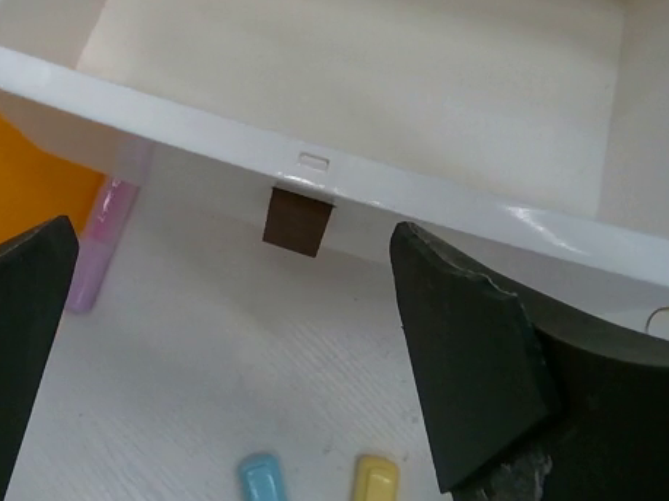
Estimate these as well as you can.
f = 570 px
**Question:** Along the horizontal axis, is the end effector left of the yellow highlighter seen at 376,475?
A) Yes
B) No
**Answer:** A)

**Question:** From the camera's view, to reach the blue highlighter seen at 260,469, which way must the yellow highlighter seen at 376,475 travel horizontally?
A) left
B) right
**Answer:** A)

